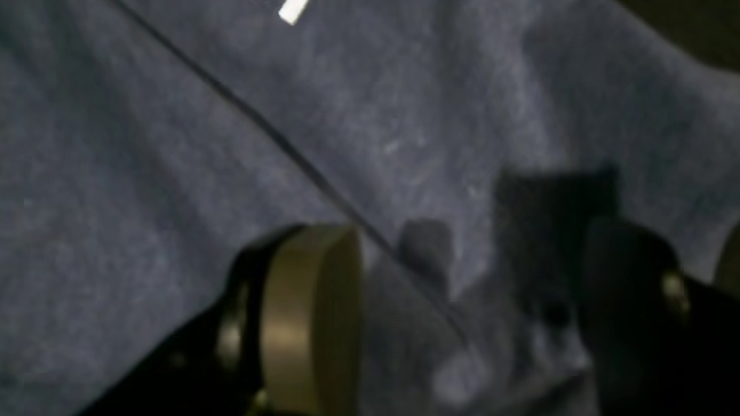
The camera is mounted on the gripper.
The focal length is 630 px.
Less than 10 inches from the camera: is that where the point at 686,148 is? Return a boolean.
True
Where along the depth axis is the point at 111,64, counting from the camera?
6.1 inches
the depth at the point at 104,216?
6.0 inches
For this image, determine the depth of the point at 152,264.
5.9 inches
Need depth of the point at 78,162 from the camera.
6.2 inches
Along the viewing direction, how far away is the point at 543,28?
5.9 inches
